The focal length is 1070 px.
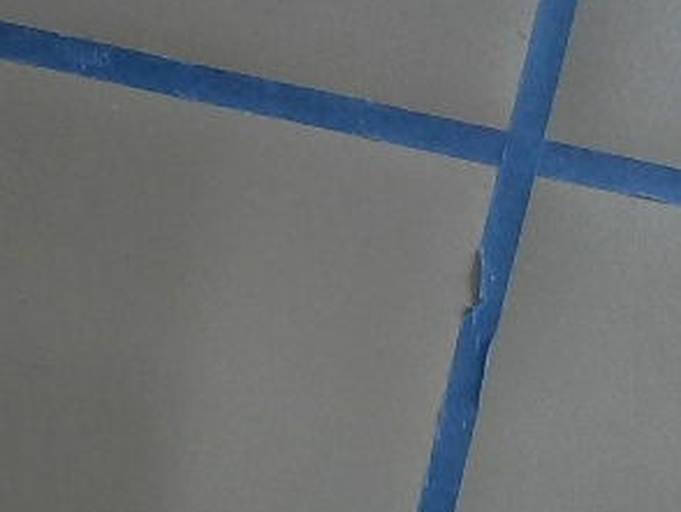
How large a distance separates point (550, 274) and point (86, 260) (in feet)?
0.42

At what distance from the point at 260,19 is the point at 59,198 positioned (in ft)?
0.24

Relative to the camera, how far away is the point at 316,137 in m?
0.29

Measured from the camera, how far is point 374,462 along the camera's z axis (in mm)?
304

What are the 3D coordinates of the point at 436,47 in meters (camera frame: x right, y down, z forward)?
(0.026, -0.057, 0.291)

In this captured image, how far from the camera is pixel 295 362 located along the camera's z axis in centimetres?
30.0

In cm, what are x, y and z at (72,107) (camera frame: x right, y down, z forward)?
(-7.3, -4.1, 28.9)

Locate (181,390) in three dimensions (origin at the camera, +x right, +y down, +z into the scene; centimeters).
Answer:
(-4.4, 3.8, 30.0)

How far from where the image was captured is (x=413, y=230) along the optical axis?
11.69 inches

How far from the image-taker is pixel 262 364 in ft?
0.98

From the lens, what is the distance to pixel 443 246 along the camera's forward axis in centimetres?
29.8

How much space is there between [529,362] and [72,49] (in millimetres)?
153

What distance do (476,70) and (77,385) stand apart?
0.14 m

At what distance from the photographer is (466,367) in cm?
30.2

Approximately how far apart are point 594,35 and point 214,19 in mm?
103

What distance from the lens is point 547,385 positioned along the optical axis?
30.4 centimetres

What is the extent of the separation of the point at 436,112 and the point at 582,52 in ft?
0.14

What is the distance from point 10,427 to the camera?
0.30 meters
